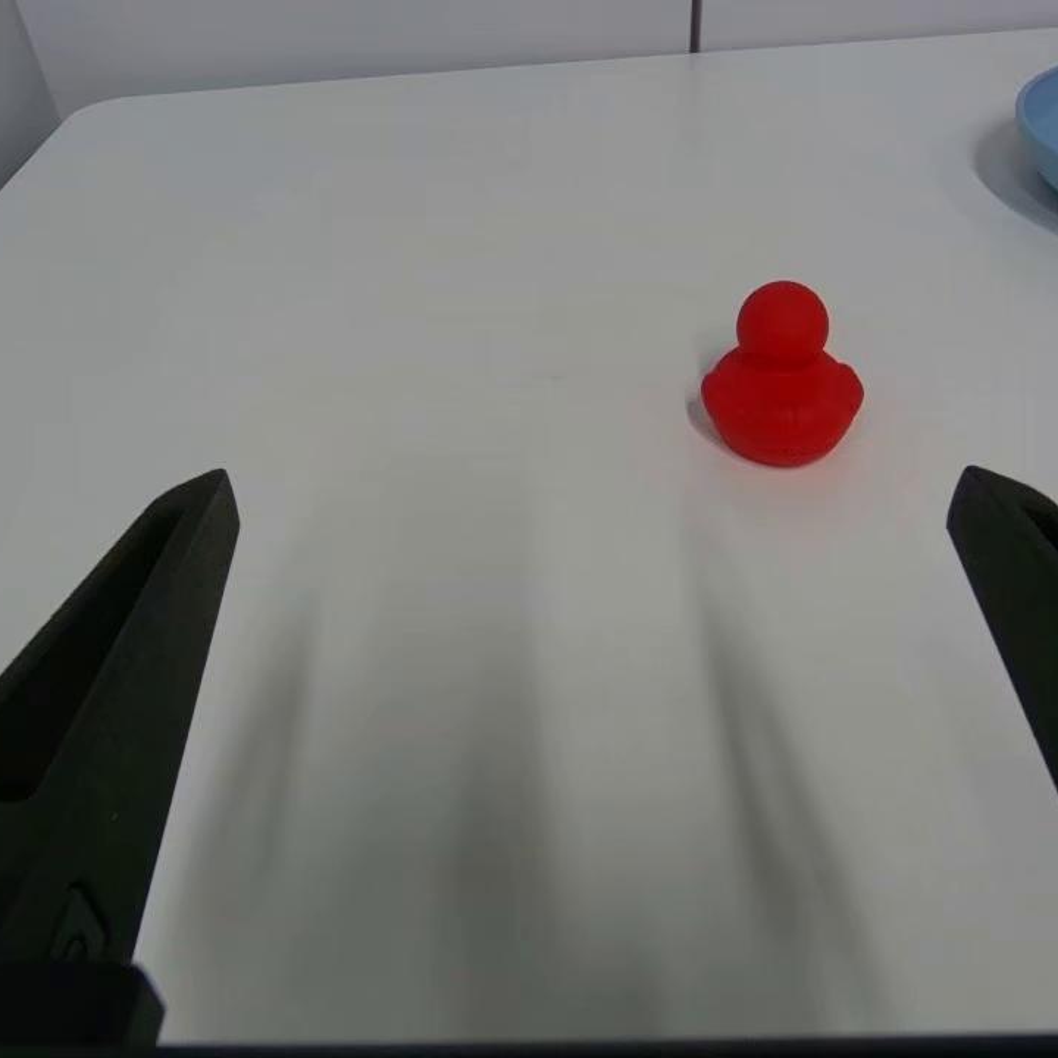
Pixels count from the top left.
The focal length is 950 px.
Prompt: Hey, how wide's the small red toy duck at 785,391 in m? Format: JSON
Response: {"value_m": 0.040}

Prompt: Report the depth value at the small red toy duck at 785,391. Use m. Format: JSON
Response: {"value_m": 0.267}

